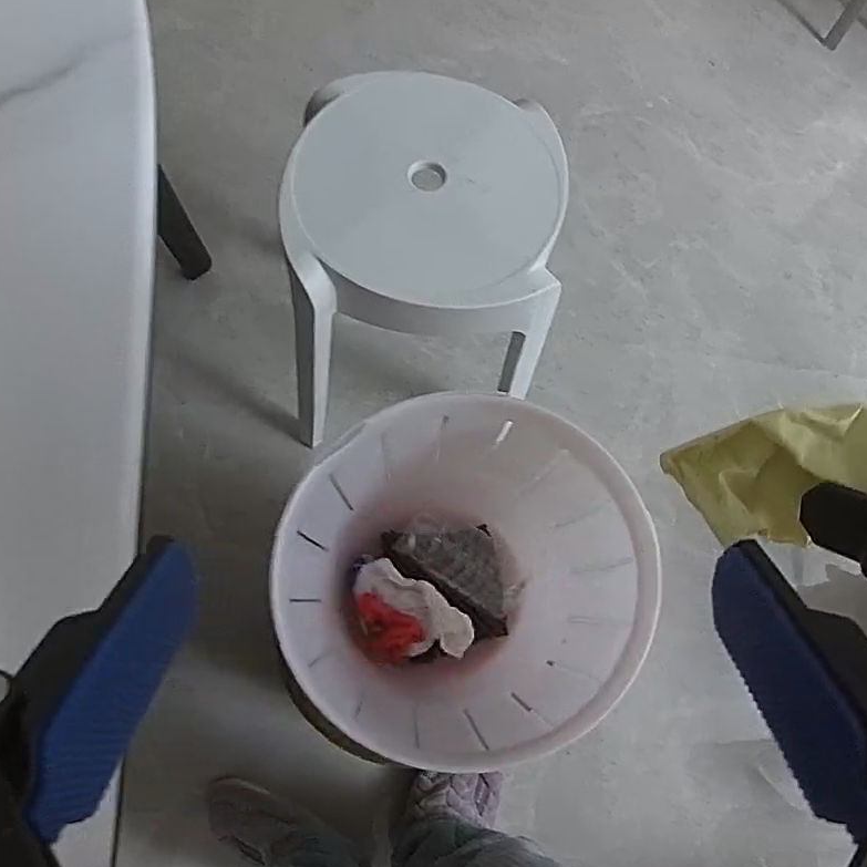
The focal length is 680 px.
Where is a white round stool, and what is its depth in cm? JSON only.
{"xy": [427, 202], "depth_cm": 62.1}
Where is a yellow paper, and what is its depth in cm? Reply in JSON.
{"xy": [787, 462], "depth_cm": 15.4}
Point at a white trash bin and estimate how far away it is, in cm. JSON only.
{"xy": [619, 536], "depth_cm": 46.5}
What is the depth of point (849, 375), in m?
1.110
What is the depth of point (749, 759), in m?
0.864
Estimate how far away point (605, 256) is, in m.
1.123
